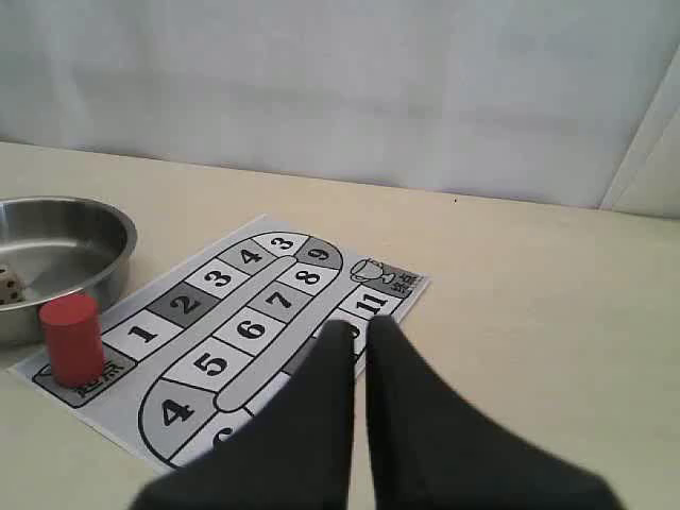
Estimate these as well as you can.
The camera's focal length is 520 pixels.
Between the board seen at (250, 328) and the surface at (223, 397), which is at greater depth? the board seen at (250, 328)
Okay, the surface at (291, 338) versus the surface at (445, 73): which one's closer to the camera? the surface at (291, 338)
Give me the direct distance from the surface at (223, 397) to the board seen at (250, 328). around 7.5 centimeters
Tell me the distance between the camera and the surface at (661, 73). around 60.7 centimeters
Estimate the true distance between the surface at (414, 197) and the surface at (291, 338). around 32.6 centimeters
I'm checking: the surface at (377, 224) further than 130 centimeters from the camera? nope
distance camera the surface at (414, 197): around 68.9 centimeters
